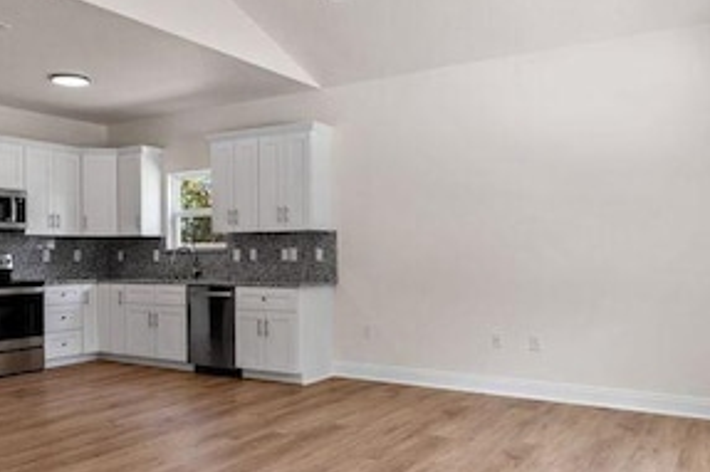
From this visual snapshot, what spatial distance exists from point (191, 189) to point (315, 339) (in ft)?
8.27

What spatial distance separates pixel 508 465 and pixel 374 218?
117 inches

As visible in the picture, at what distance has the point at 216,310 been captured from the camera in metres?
6.31

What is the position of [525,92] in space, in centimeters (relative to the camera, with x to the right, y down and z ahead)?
(135, -114, 548)

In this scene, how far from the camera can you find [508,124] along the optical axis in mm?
5547

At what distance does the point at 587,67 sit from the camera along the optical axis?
522 cm

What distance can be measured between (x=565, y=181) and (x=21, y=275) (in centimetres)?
555

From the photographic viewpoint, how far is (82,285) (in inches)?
276

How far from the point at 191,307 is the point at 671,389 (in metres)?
4.21

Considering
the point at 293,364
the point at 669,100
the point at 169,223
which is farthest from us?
the point at 169,223

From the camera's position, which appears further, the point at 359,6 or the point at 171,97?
the point at 171,97

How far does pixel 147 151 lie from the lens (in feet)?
23.9

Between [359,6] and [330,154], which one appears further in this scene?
[330,154]

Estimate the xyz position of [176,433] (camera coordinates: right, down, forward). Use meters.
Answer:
(-1.18, 1.30, 4.26)

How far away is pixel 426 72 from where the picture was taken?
5.94 m

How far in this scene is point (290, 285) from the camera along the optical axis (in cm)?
603

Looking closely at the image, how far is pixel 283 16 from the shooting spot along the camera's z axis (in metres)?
5.48

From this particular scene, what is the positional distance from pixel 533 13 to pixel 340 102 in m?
2.03

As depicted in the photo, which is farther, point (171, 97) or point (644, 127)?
point (171, 97)

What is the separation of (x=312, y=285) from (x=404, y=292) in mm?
838

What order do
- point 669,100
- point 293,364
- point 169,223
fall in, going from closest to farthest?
point 669,100
point 293,364
point 169,223

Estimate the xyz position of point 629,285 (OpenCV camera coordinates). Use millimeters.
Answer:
(2011, 373, 5035)

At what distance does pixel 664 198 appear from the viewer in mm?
4927
